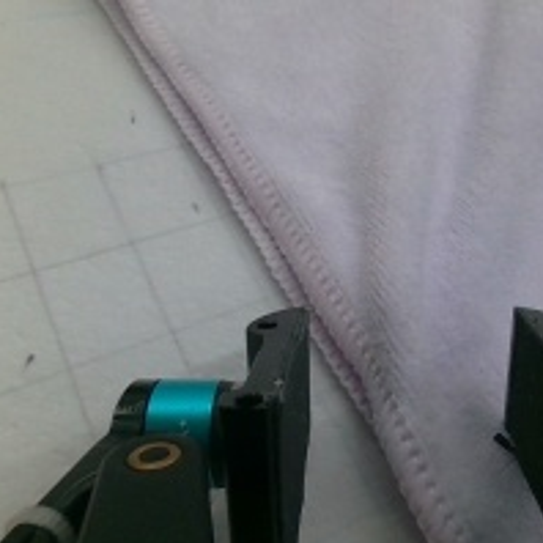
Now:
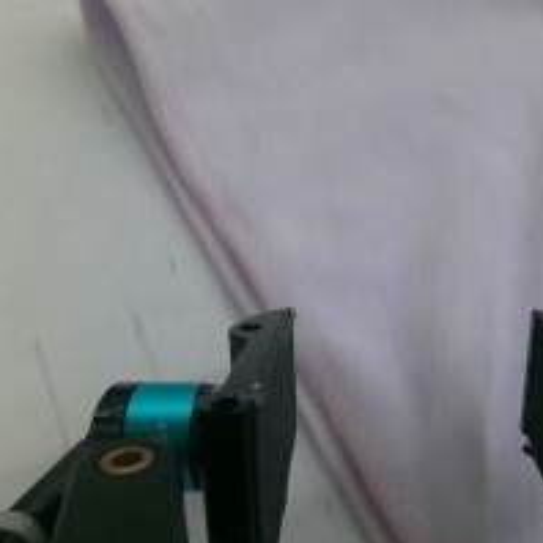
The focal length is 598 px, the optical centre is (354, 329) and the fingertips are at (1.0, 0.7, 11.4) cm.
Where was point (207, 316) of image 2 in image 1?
[165, 161]
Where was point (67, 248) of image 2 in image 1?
[30, 102]
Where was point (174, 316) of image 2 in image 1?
[134, 160]
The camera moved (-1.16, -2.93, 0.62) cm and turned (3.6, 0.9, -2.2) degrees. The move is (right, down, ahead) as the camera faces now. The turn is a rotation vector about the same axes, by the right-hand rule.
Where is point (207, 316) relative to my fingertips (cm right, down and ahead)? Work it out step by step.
Match in image 1: (165, 161)
Lens distortion: small
With the camera's turn undone = (165, 161) rotated by (-3.6, -0.9, 2.2) degrees = (164, 193)
Parallax in y = 193 - 316 = -123 px
Pixels from centre = 193 - 329 = -136 px
Depth = (focal length * move down - pixels from centre * move ahead) / parallax = (598 * (-2.93) - (-136) * 0.62) / (-123) = (-1752.14 - (-84.32)) / (-123) = -1667.82 / (-123) = 13.6 cm
Right of the camera = (x - centre x) * depth / focal length = (207 - 354) * 13.6 / 598 = -3.3 cm
Down from the camera = (y - centre y) * depth / focal length = (316 - 329) * 13.6 / 598 = -0.3 cm
From the fingertips = (right, down, depth) - fingertips = (-3.3, -0.3, 13.6) - (1.0, 0.7, 11.4) = (-4.3, -1.0, 2.2) cm
Would the fingertips close on that exact spot? no
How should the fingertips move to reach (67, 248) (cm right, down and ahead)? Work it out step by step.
Match in image 1: (30, 102)
Lens distortion: small
With the camera's turn undone = (30, 102) rotated by (-3.6, -0.9, 2.2) degrees = (33, 130)
Parallax in y = 130 - 248 = -118 px
Pixels from centre = 130 - 329 = -199 px
Depth = (focal length * move down - pixels from centre * move ahead) / parallax = (598 * (-2.93) - (-199) * 0.62) / (-118) = (-1752.14 - (-123.38)) / (-118) = -1628.76 / (-118) = 13.8 cm
Right of the camera = (x - centre x) * depth / focal length = (67 - 354) * 13.8 / 598 = -6.6 cm
Down from the camera = (y - centre y) * depth / focal length = (248 - 329) * 13.8 / 598 = -1.9 cm
From the fingertips = (right, down, depth) - fingertips = (-6.6, -1.9, 13.8) - (1.0, 0.7, 11.4) = (-7.6, -2.6, 2.4) cm
Would the fingertips close on that exact spot? no
